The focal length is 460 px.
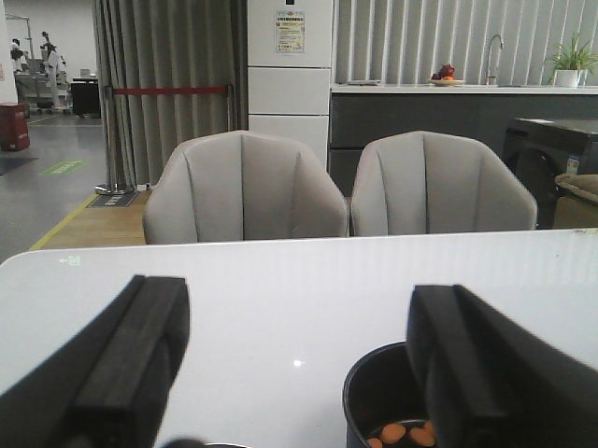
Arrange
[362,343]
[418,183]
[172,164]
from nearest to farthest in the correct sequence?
[362,343] < [172,164] < [418,183]

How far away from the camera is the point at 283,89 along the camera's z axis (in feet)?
10.54

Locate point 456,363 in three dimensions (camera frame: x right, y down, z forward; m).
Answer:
(0.028, 0.029, 0.084)

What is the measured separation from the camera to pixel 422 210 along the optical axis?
1.26 m

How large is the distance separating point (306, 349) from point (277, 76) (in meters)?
2.83

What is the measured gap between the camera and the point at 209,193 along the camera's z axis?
1141 millimetres

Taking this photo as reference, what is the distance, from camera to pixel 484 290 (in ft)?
2.36

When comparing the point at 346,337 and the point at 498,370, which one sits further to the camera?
the point at 346,337

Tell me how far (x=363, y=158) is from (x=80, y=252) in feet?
2.38

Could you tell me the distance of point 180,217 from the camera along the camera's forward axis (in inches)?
42.57

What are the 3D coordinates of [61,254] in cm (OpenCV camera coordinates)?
(-42.3, 9.1, 81.9)

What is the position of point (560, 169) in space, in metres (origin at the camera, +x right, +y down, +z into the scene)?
(1.110, -0.144, 1.972)

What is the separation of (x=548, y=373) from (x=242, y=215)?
3.718 feet

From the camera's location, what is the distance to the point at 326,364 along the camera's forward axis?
0.54 meters

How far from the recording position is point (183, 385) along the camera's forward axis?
0.50 metres

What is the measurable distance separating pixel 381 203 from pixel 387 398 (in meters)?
0.80

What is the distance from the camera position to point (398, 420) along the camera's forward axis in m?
0.44

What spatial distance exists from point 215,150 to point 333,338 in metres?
0.69

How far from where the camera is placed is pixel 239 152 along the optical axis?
1189 millimetres

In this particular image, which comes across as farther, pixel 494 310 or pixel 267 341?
pixel 267 341

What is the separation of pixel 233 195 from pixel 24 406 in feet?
3.66

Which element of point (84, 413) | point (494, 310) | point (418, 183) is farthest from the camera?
point (418, 183)

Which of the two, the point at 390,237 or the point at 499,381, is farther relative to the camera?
the point at 390,237
